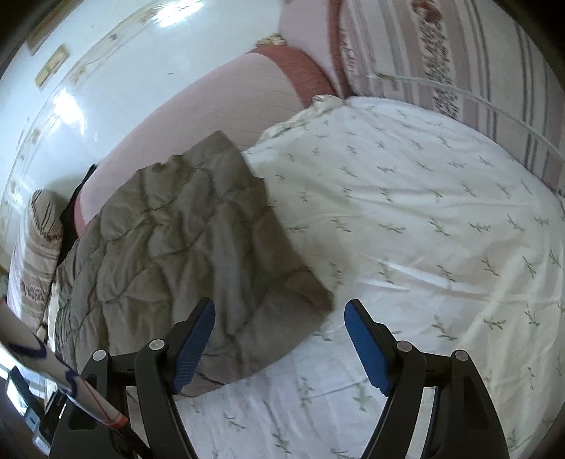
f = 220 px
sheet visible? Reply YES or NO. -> YES
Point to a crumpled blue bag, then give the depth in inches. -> I can't tell, because I don't see any crumpled blue bag.
